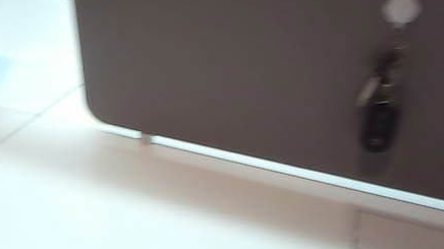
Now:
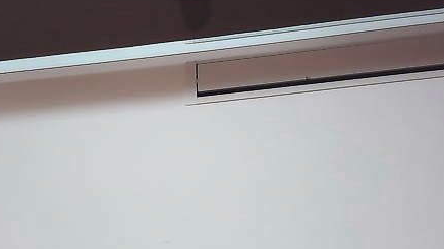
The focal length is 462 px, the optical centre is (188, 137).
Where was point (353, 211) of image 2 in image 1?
out of view
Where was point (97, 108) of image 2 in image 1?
[258, 232]
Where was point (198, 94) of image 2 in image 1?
out of view
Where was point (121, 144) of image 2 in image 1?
out of view
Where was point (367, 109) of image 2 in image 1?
out of view
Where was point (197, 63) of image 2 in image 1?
[361, 210]
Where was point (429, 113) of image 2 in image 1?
out of view
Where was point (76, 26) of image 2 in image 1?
[259, 137]
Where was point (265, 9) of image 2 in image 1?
out of view
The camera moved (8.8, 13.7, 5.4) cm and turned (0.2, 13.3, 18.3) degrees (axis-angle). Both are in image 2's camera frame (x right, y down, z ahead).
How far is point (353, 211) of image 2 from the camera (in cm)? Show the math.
Match in image 1: out of view, so can't triangulate
Depth by eye ≈ 32.1 cm
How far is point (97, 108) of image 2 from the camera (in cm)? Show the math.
Match in image 1: (258, 232)
Lens distortion: small
Corrected for the turn = (258, 232) rotated by (-0.2, -13.3, -18.3) degrees = (178, 223)
Disparity in y = 223 - 108 = 115 px
Pixels from centre = 223 - 137 = 86 px
Depth = (focal length * move down - pixels from centre * move ahead) / disparity = (462 * 13.7 - 86 * 5.4) / 115 = (6329.4 - 464.4) / 115 = 5865 / 115 = 51.0 cm
